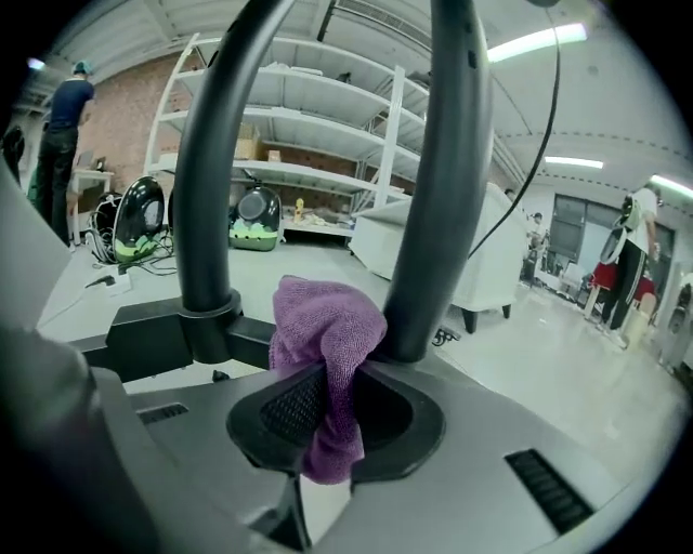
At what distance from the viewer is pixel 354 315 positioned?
0.108 metres

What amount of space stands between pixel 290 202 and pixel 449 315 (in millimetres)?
1847

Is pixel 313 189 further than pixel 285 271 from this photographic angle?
Yes

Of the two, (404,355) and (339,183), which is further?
(339,183)

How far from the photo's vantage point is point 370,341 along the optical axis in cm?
10.2

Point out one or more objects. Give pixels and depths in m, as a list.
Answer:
- cloth (326,326): 0.106 m
- stand (446,218): 0.091 m

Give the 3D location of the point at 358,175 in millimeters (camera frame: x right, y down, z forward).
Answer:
(193, -1250, 1787)

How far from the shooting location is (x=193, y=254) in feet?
0.353

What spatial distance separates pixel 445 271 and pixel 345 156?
7.010 ft

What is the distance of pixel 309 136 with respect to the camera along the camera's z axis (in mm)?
1253

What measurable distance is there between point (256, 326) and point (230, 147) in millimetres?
167

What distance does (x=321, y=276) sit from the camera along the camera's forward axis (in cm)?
71.9

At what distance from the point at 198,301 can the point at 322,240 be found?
186.3cm

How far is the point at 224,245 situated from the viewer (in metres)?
0.129

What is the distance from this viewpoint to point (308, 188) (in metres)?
1.731

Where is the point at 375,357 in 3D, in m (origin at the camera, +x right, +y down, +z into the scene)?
(0.028, 0.069, 0.135)

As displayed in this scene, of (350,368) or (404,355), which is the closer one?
(350,368)

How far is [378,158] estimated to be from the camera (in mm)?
1570
